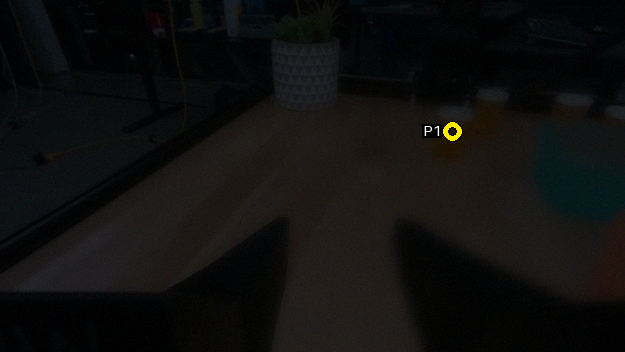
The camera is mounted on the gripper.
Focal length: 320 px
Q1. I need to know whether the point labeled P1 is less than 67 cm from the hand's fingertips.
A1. Yes.

